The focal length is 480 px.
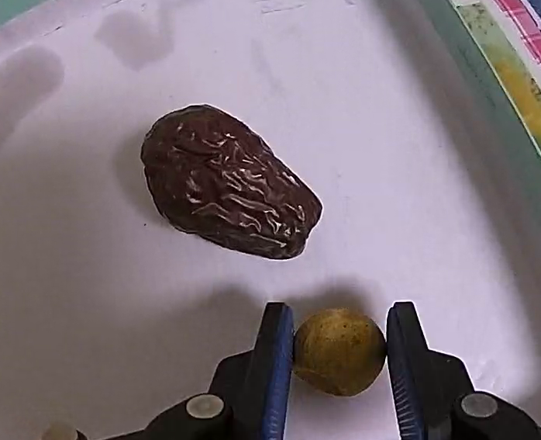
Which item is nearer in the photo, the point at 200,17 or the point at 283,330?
the point at 283,330

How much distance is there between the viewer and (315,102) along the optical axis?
163mm

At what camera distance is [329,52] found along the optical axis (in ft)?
0.55

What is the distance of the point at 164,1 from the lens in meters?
0.19

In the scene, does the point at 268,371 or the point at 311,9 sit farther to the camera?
the point at 311,9

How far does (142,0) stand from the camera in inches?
7.54

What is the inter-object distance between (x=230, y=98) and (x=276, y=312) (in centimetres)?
8.7

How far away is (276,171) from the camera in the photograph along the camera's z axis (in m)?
0.13

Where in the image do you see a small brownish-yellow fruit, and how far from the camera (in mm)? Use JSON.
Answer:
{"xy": [341, 353], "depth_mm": 114}

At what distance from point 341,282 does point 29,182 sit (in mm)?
126

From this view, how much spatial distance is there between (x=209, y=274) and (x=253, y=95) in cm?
6.6

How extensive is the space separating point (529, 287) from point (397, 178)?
5.6cm

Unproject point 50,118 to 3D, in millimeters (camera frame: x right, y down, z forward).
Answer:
(-92, -40, 180)

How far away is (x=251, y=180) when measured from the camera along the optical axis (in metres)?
0.13

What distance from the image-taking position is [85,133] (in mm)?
174

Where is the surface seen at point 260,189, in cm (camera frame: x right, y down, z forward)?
(-0.3, -0.8, 12.9)

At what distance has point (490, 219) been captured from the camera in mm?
141

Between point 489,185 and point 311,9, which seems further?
point 311,9
